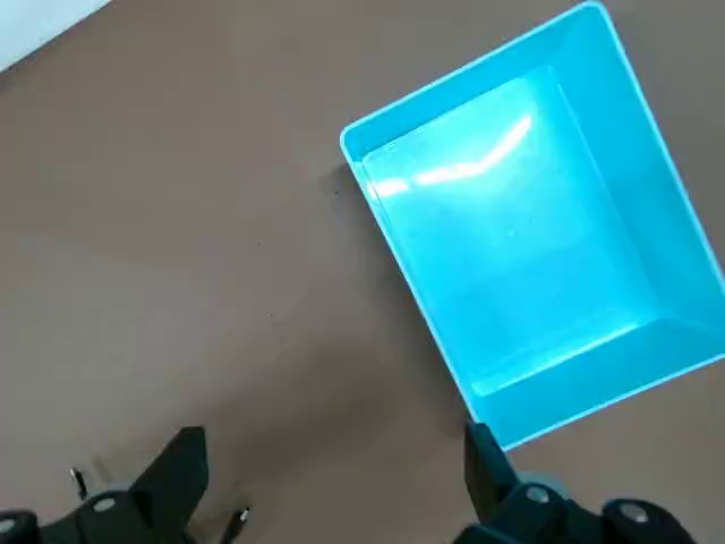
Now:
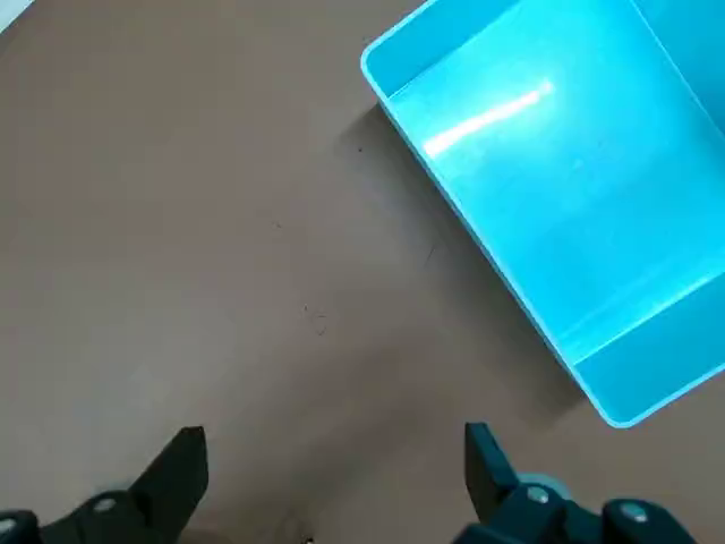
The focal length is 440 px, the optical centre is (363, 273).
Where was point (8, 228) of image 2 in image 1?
[25, 211]
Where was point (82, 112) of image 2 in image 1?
[103, 124]
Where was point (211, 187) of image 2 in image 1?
[204, 205]
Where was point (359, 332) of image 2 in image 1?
[310, 344]
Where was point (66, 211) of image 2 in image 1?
[77, 204]
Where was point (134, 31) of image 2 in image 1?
[158, 63]
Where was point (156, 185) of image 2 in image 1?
[158, 195]
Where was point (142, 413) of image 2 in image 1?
[118, 384]
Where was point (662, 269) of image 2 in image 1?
[562, 329]
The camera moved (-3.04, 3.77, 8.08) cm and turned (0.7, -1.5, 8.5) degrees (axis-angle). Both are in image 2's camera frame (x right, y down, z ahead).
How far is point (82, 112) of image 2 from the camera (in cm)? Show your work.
Match in image 1: (103, 124)
Lens distortion: small
Without the rotation = (103, 124) rotated by (-0.7, 1.5, -8.5) degrees = (101, 171)
Parallax in y = 171 − 112 = 59 px
Pixels from centre = 171 − 273 = -102 px
Depth = (focal length × move down − pixels from centre × move ahead) ÷ parallax = (440 × 3.77 − (-102) × 8.08) ÷ 59 = (1658.8 − (-824.16)) ÷ 59 = 2482.96 ÷ 59 = 42.1 cm
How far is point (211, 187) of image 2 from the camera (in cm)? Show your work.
Match in image 1: (204, 205)
Lens distortion: small
Without the rotation = (204, 205) rotated by (-0.7, 1.5, -8.5) degrees = (209, 234)
Parallax in y = 234 − 187 = 47 px
Pixels from centre = 234 − 273 = -39 px
Depth = (focal length × move down − pixels from centre × move ahead) ÷ parallax = (440 × 3.77 − (-39) × 8.08) ÷ 47 = (1658.8 − (-315.12)) ÷ 47 = 1973.92 ÷ 47 = 42.0 cm
